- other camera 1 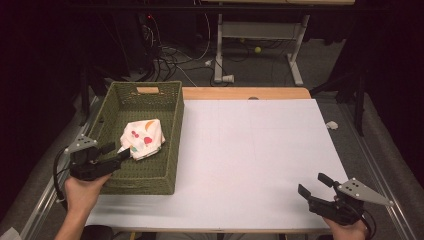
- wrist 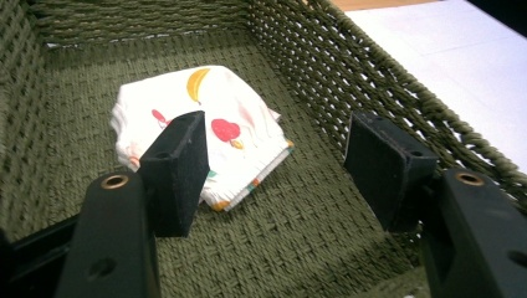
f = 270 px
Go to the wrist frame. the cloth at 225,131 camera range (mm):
244
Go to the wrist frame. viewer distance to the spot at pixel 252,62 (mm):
349
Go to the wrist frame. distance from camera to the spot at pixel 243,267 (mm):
199
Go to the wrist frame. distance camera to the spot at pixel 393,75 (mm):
190
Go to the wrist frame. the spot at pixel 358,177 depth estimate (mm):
102
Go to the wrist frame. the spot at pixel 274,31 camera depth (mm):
323
